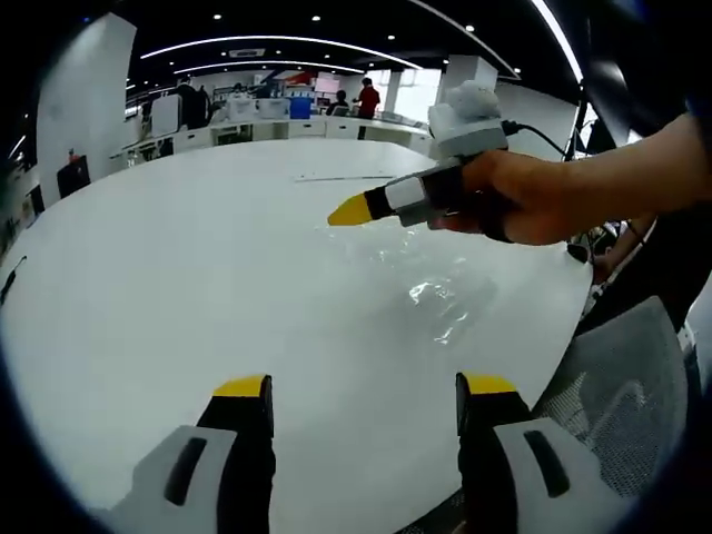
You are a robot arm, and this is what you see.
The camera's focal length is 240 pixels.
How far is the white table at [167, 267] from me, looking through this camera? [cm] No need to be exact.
24 cm

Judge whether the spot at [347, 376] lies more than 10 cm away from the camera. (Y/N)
Y

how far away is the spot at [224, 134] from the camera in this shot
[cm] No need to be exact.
297 cm

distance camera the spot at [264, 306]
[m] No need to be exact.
0.23 m

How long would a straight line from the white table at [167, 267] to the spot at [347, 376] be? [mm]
269 mm

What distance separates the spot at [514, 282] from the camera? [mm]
331 mm

